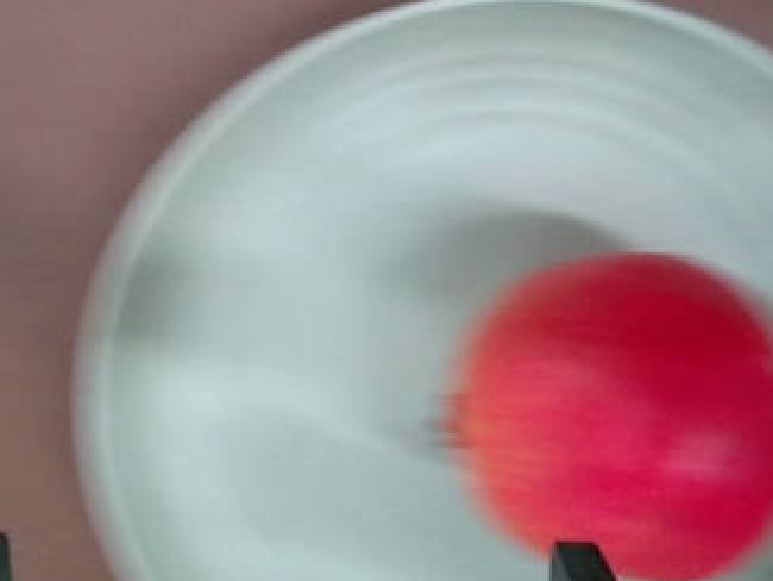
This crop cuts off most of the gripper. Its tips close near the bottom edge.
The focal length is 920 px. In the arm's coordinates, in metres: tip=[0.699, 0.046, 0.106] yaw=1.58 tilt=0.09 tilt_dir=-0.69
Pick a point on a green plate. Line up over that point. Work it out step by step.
Green plate: pixel (272, 363)
Where the gripper would land: (326, 373)
Gap right in the picture: about -0.015 m
Gap up in the picture: about 0.003 m
Picture right, in the arm's axes = (cos(yaw), sin(yaw)) = (cos(1.58), sin(1.58)) = (-0.009, 1.000)
Picture up, in the arm's axes = (-sin(yaw), cos(yaw)) = (-1.000, -0.009)
Move = gap right * picture right + gap up * picture up = -0.015 * (-0.009, 1.000) + 0.003 * (-1.000, -0.009) = (-0.003, -0.015) m
Goal = tip + move = (0.699, 0.046) + (-0.003, -0.015) = (0.696, 0.031) m
Length of the move = sqrt((-0.003)^2 + (-0.015)^2) = 0.015 m
Already lined up (within 0.02 m)? 0.015 < 0.02, so yes
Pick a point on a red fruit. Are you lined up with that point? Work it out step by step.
Red fruit: pixel (633, 413)
Where the gripper would land: (326, 373)
Gap right in the picture: about 0.070 m
Gap up in the picture: about 0.013 m (measured parallel to the ground, though from here the point appears below the landing spot)
Picture right, in the arm's axes = (cos(yaw), sin(yaw)) = (cos(1.58), sin(1.58)) = (-0.009, 1.000)
Picture up, in the arm's axes = (-sin(yaw), cos(yaw)) = (-1.000, -0.009)
Move = gap right * picture right + gap up * picture up = 0.070 * (-0.009, 1.000) + 0.013 * (-1.000, -0.009) = (-0.014, 0.070) m
Goal = tip + move = (0.699, 0.046) + (-0.014, 0.070) = (0.685, 0.116) m
Length of the move = sqrt((-0.014)^2 + 0.070^2) = 0.071 m
Lined up (within 0.02 m)? 0.071 >= 0.02, so no
